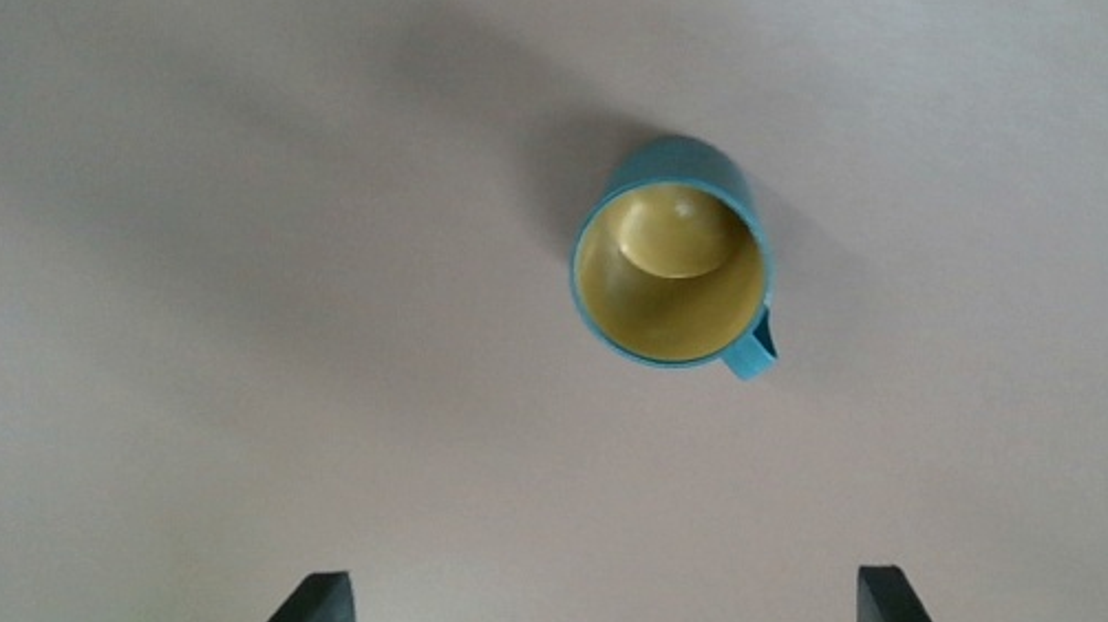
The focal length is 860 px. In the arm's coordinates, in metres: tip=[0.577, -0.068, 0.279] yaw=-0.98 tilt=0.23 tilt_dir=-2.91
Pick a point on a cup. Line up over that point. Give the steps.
Cup: at (669, 263)
Spot straight below the gripper: (679, 212)
Offset right in the image: about -0.006 m
Offset up in the image: about -0.026 m
Image right, in the arm's axes = (cos(yaw), sin(yaw)) = (cos(-0.98), sin(-0.98)) = (0.557, -0.830)
Image up, in the arm's axes = (-sin(yaw), cos(yaw)) = (0.830, 0.557)
Move = offset right * image right + offset up * image up = -0.006 * (0.557, -0.830) + (-0.026) * (0.830, 0.557) = (-0.025, -0.010) m
Goal = tip + move = (0.577, -0.068) + (-0.025, -0.010) = (0.552, -0.078) m
Length of the move = sqrt((-0.025)^2 + (-0.010)^2) = 0.027 m
Lined up already (within 0.02 m)? 0.027 >= 0.02, so no
